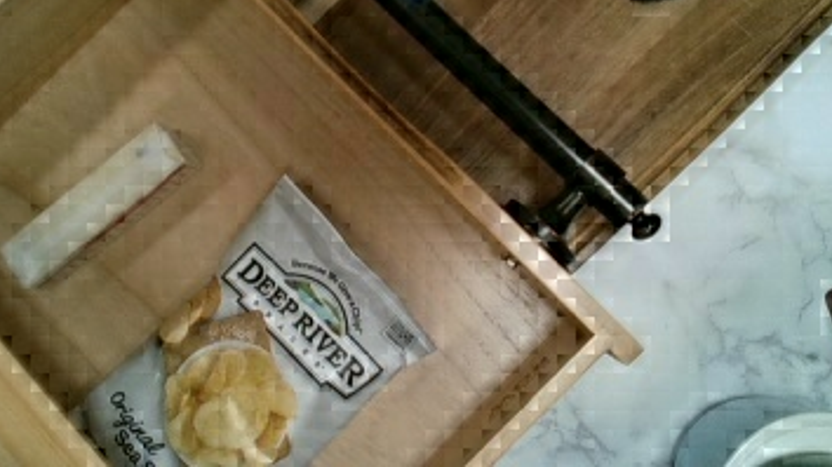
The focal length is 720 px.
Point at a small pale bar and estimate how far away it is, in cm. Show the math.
Pixel: (92, 207)
Opposite edges: (13, 270), (175, 139)
Size in pixels = √((175 − 13)² + (270 − 139)²) = 208 px
Actual size ≈ 12.1 cm
Distance from the camera = focal length × actual size / size in pixels = 720 × 12.1 / 208 = 41.9 cm
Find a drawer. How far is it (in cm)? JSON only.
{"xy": [113, 80], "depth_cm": 46.6}
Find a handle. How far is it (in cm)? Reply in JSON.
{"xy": [504, 109], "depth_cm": 38.0}
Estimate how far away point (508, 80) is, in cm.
38.0
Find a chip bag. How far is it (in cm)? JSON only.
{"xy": [280, 350], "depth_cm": 39.8}
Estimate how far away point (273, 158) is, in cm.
45.3
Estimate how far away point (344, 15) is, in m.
0.464
